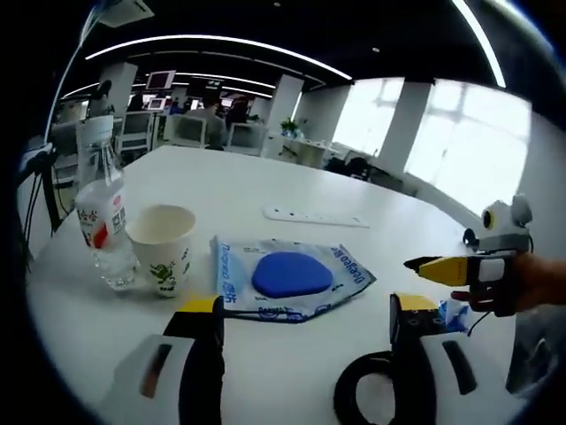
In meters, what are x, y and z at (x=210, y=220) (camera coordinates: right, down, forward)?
(-0.161, 0.002, 0.309)

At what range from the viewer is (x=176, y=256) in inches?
5.43

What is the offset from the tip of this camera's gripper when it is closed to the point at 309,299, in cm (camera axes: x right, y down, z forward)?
(1.3, 4.9, 9.1)

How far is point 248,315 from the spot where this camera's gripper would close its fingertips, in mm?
86

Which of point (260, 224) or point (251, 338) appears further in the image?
point (260, 224)

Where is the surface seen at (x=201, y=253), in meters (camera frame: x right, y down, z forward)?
(-0.139, 0.049, 0.232)

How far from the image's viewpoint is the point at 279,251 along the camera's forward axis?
10.55 inches

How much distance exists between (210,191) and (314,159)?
325.2 cm

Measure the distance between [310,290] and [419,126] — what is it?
310.9cm

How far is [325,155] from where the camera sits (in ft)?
10.497

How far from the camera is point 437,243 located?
585 millimetres

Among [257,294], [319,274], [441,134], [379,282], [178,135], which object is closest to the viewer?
[257,294]

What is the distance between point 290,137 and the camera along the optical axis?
3.019 metres

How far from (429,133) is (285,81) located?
432.8cm

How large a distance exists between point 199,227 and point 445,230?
110.2 cm

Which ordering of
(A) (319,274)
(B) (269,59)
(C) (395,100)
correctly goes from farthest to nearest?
(B) (269,59) → (C) (395,100) → (A) (319,274)

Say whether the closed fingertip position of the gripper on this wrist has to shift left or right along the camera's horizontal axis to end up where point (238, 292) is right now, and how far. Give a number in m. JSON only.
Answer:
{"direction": "left", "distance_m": 0.067}

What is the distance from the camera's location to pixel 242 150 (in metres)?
1.997

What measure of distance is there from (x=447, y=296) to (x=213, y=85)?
11.386ft

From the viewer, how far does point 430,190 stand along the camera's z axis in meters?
2.167

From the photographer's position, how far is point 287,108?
4.854 m

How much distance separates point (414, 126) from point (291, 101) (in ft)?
12.531

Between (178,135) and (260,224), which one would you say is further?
(178,135)

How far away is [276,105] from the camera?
186.76 inches

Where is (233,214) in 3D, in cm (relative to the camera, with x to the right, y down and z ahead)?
(-13.0, -0.8, 34.9)

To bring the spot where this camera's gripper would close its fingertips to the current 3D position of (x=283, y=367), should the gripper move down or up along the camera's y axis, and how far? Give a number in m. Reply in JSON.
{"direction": "down", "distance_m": 0.089}

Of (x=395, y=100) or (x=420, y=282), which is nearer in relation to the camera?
(x=420, y=282)
